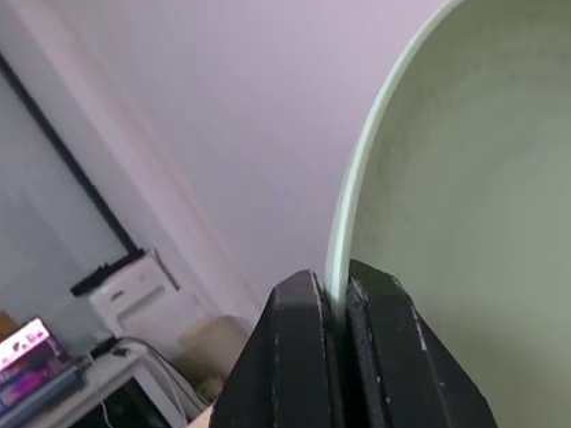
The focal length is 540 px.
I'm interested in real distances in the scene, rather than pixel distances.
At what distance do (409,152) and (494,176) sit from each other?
0.100 feet

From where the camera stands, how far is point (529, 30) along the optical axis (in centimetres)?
13.9

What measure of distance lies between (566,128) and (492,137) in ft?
0.095

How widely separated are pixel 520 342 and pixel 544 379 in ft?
0.034

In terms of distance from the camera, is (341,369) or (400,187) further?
(400,187)

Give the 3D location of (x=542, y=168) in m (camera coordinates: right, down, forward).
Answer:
(0.068, -0.012, 0.144)

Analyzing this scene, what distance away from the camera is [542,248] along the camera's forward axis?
137 millimetres

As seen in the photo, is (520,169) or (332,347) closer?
(332,347)

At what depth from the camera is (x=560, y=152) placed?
0.485ft

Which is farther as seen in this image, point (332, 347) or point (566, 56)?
point (566, 56)

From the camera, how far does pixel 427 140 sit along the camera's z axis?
12.2 cm

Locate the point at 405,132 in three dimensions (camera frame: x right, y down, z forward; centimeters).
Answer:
(2.6, -1.7, 11.7)

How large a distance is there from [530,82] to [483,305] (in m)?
0.061

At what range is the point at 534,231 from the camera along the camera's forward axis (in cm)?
13.7

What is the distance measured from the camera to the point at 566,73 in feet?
0.489

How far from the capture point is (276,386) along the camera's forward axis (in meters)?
0.063

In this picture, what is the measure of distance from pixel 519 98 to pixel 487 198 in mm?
29

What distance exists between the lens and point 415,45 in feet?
0.354

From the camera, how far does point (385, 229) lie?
113mm

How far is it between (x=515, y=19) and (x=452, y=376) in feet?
0.335

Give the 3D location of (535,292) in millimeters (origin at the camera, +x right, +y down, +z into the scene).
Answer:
(61, 19, 132)
